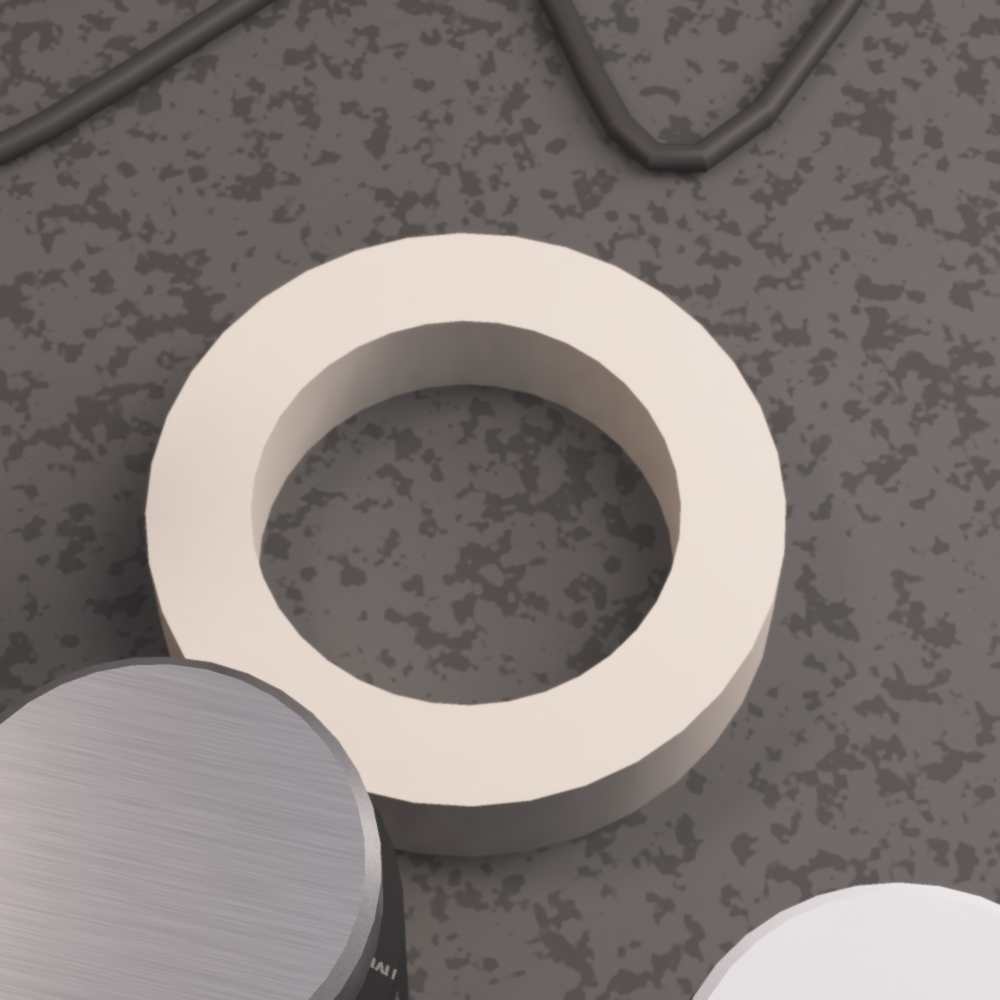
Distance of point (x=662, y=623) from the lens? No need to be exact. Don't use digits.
twenty-three inches
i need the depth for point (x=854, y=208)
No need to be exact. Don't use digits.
twenty-six inches
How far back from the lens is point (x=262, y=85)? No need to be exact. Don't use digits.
twenty-six inches
